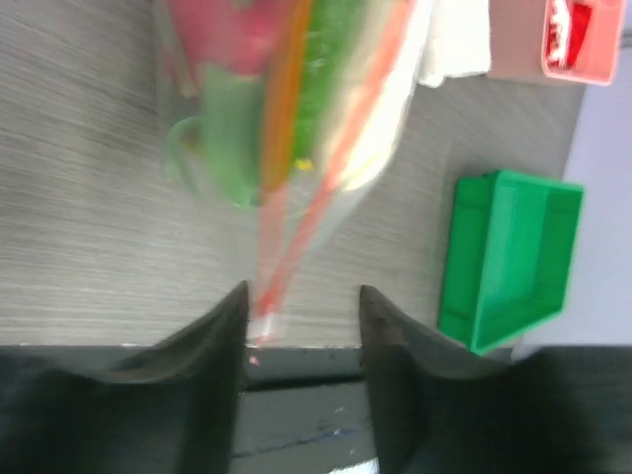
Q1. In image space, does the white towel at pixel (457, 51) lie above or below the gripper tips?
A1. above

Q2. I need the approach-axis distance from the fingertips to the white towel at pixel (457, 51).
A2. 30 cm

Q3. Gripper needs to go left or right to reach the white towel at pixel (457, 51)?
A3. right

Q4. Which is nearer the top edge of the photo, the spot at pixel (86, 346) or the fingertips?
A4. the fingertips

